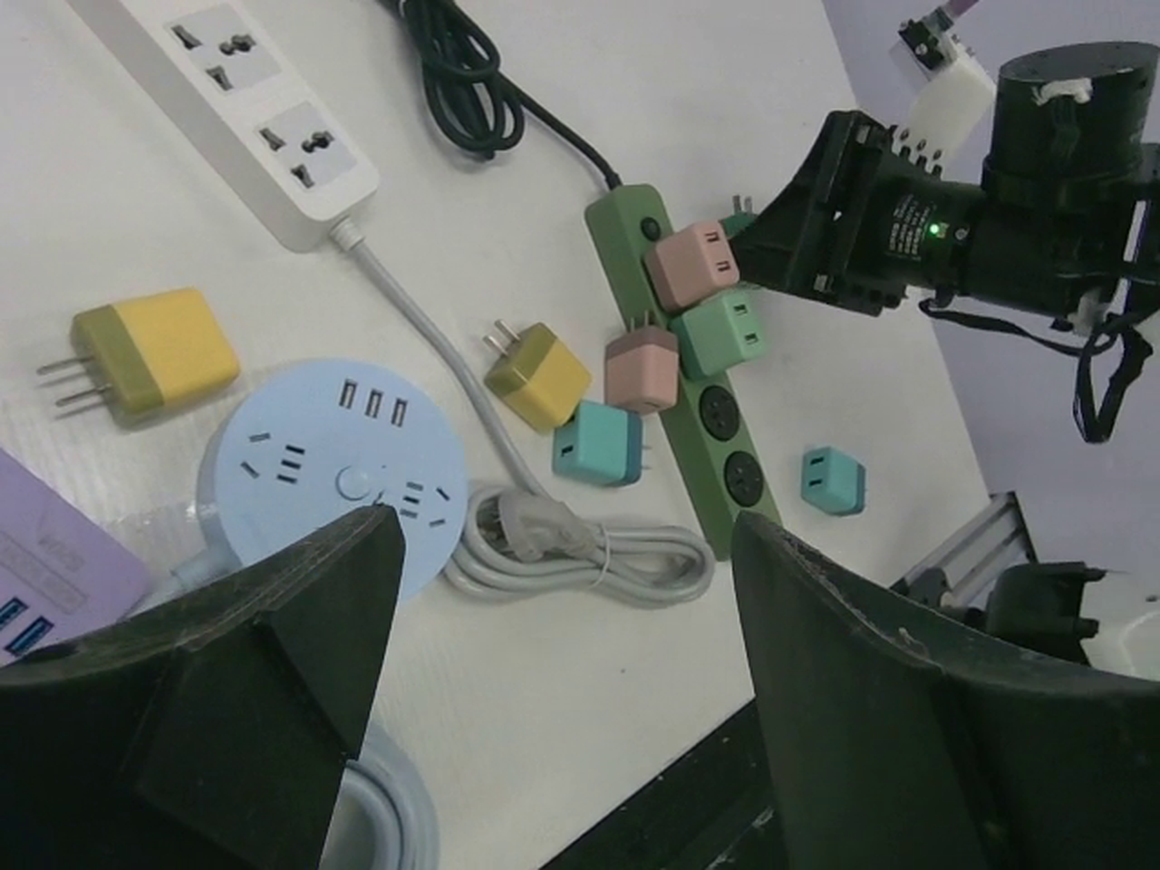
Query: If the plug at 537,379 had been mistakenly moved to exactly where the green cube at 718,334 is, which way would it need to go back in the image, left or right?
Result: left
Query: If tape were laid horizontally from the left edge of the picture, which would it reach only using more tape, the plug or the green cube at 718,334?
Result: the green cube
